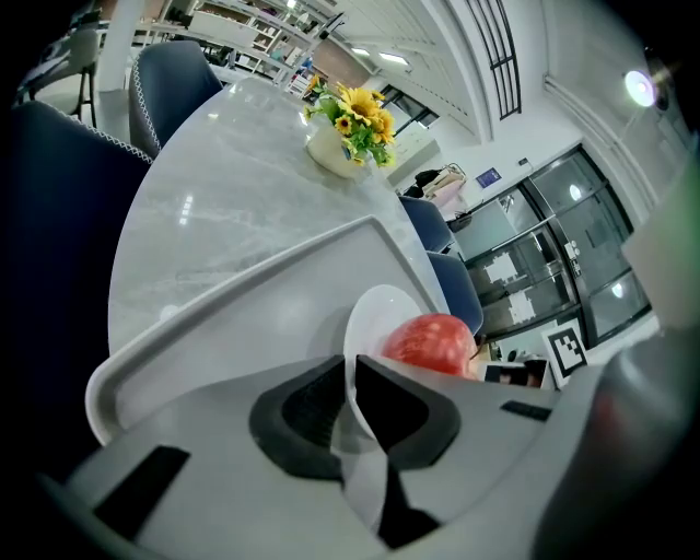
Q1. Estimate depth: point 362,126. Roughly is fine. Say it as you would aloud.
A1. nine inches

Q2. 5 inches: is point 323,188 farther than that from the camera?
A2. yes

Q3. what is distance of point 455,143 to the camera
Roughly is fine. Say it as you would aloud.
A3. one hundred four inches

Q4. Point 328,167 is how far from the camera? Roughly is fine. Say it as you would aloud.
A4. twelve inches

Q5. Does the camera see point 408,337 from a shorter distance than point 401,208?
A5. yes

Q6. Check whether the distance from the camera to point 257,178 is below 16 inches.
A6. yes

